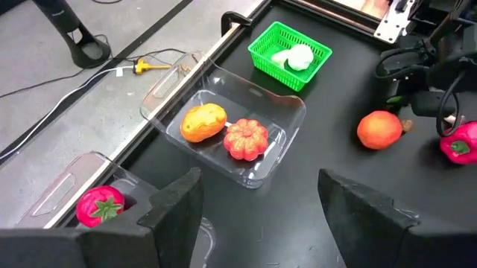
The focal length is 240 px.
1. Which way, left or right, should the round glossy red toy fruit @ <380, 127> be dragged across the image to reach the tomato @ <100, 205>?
left
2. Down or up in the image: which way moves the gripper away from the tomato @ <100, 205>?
up
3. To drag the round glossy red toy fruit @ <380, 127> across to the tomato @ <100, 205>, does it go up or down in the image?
down
